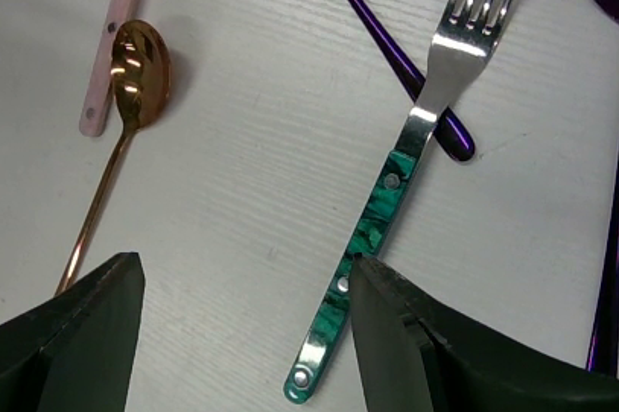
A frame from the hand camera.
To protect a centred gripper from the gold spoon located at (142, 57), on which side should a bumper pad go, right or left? left
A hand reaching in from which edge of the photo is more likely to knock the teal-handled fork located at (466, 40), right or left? right
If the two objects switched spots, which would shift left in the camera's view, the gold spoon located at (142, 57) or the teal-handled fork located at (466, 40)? the teal-handled fork
